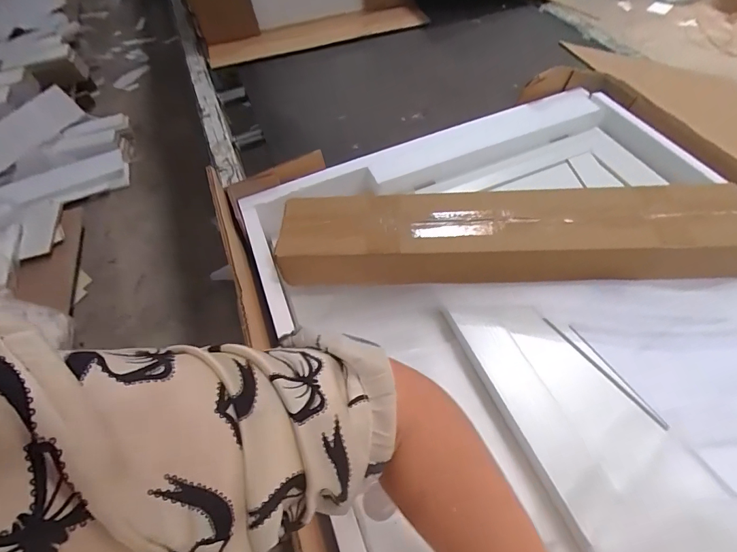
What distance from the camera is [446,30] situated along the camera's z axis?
1152 mm

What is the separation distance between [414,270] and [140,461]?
14.60 inches

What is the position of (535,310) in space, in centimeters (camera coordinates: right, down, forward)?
(19.1, 3.9, 46.1)

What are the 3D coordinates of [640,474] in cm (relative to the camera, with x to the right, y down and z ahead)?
(24.5, 17.9, 35.7)

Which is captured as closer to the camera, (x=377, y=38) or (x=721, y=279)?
(x=721, y=279)

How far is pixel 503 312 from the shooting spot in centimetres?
47.1

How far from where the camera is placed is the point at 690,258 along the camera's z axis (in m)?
0.448

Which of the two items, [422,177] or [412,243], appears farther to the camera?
[422,177]

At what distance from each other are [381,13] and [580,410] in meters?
1.239

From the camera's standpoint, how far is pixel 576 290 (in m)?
0.464

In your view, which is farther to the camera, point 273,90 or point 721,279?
point 273,90

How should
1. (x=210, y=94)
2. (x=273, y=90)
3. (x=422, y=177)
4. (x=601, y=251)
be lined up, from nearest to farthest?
(x=601, y=251)
(x=422, y=177)
(x=210, y=94)
(x=273, y=90)

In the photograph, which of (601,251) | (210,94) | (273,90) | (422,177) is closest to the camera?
(601,251)

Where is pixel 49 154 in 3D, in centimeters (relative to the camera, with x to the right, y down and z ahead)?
(-167.2, -64.1, 230.7)

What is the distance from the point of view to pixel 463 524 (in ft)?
0.822

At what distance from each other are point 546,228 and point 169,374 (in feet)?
1.388

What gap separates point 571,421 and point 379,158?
44.5 cm

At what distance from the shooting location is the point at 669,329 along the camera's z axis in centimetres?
43.6

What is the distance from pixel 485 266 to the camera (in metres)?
0.484

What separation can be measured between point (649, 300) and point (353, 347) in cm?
38.1

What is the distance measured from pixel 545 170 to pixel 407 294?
32.0 centimetres

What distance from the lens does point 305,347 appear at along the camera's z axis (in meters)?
0.276

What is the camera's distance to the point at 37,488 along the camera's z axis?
5.52 inches
